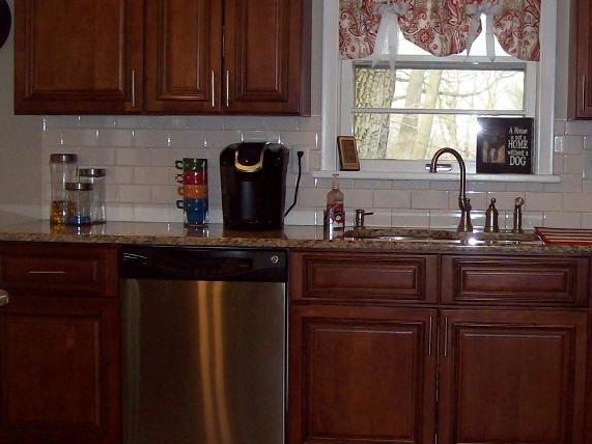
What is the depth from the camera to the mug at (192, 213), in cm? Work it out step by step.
Edges: (176, 207), (208, 207)
True size across the view ≈ 13.2 cm
Size in pixels = 208 - 176 = 32 px
Focal length ≈ 1100 px
Depth = focal length * true size / size in pixels = 1100 * 13.2 / 32 = 453.8 cm
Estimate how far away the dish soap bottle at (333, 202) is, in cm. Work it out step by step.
Edges: (335, 173), (333, 238)
True size across the view ≈ 23.6 cm
Size in pixels = sqrt((335 - 333)^2 + (238 - 173)^2) = 65 px
Depth = focal length * true size / size in pixels = 1100 * 23.6 / 65 = 399.4 cm
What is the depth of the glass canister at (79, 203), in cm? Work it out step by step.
Edges: (79, 181), (79, 226)
True size across the view ≈ 17.9 cm
Size in pixels = 226 - 181 = 45 px
Depth = focal length * true size / size in pixels = 1100 * 17.9 / 45 = 437.6 cm
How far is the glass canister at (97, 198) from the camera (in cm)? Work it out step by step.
Edges: (93, 167), (93, 223)
True size across the view ≈ 22.7 cm
Size in pixels = 223 - 167 = 56 px
Depth = focal length * true size / size in pixels = 1100 * 22.7 / 56 = 445.9 cm
